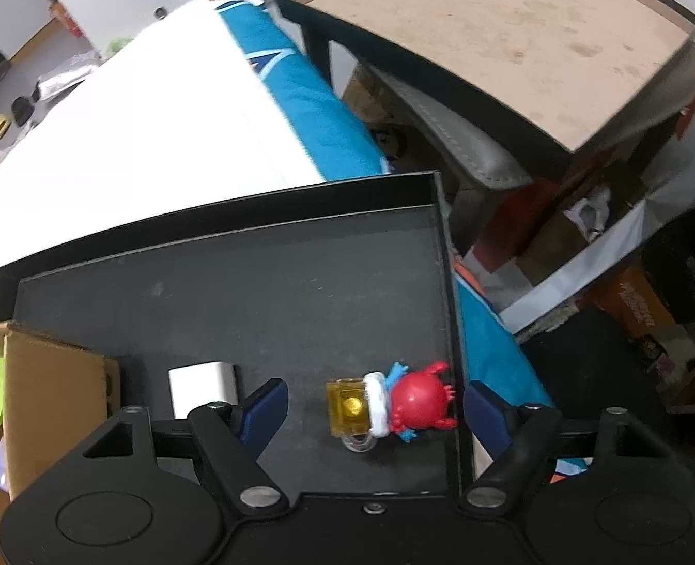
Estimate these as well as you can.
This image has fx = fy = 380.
Prompt: Camera distance of the white charger at (203, 390)? A rough figure will do.
Response: 20 centimeters

Prompt: Camera distance of the tray at (239, 293)? A rough figure will do.
Response: 23 centimeters

Prompt: Camera distance of the brown floor at (493, 25)? A rough figure will do.
Response: 30 centimeters

Prompt: Camera distance of the spot at (402, 342)? A rough figure will do.
Response: 20 centimeters

Prompt: Camera distance of the spot at (577, 364)? A rough figure will do.
Response: 40 centimeters

Prompt: Camera distance of the spot at (177, 366)? A rough figure will do.
Response: 23 centimeters

